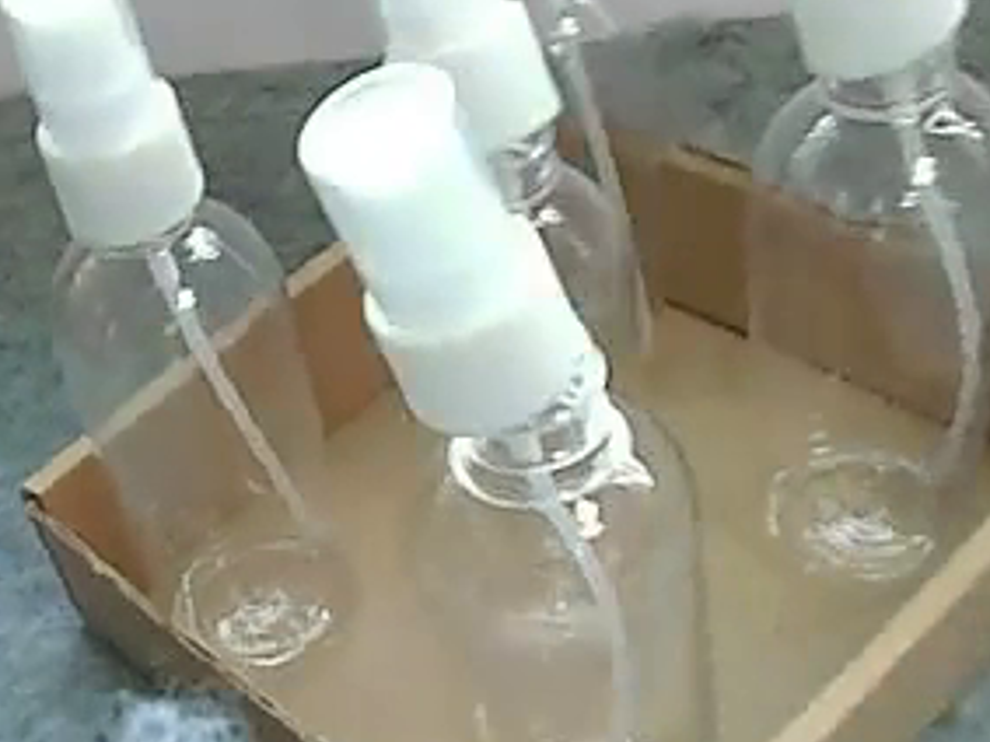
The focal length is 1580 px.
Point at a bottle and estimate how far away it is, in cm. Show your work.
Location: (208, 428)
Opposite edges: (57, 333), (280, 273)
Span in pixels = √((280 − 57)² + (333 − 273)²) = 231 px
Real span ≈ 4.1 cm
Distance = focal length × real span ÷ span in pixels = 1580 × 4.1 ÷ 231 = 28.0 cm
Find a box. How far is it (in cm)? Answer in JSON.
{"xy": [844, 708], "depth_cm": 23.4}
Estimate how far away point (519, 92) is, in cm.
22.8
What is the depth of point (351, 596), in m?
0.327
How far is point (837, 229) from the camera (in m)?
0.245
